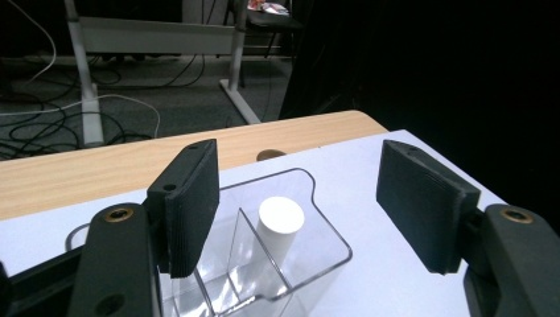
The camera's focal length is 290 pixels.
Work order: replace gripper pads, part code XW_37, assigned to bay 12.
[request] how far away is the white cylinder seen at (280, 221) from the surface at (260, 65)
(Unit: cm) Digits only.
[reply] 219.8
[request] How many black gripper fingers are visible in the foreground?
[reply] Two fingers
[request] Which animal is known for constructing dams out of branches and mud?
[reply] The beaver
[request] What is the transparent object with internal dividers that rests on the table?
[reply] It is a clear container with several compartments.
[request] Please report the distance between the lens and the white cylinder seen at (280, 221). (Unit: cm) Digits only.
[reply] 16.1
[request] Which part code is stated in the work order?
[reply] XW_37
[request] For this image, determine the depth of the surface at (429, 127). (Unit: cm) Digits only.
[reply] 94.1
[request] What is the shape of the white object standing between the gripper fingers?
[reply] Cylindrical
